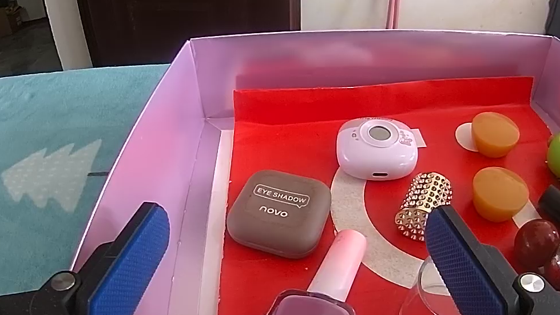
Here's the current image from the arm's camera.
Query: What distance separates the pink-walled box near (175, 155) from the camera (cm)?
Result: ~19.6 cm
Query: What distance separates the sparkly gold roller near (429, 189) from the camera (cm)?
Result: ~17.3 cm
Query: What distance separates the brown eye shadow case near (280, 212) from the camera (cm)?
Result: ~17.1 cm
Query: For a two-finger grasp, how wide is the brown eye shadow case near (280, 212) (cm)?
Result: ~4.7 cm
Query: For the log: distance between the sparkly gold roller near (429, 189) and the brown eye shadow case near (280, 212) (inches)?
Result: ~3.1 in
